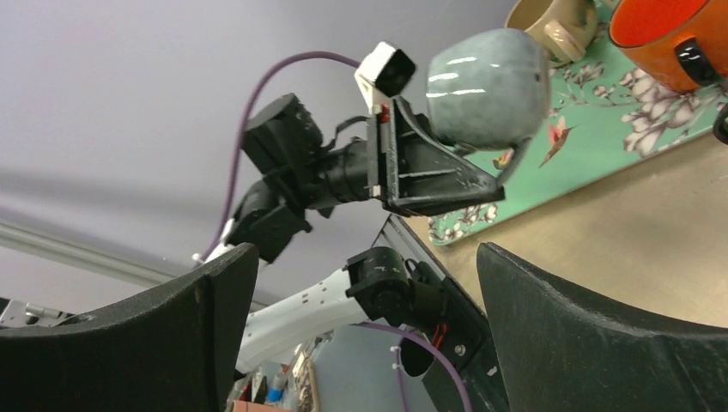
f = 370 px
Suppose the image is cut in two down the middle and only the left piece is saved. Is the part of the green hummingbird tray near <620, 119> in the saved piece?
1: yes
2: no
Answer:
2: no
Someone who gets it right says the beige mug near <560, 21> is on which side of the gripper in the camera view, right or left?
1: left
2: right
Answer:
2: right
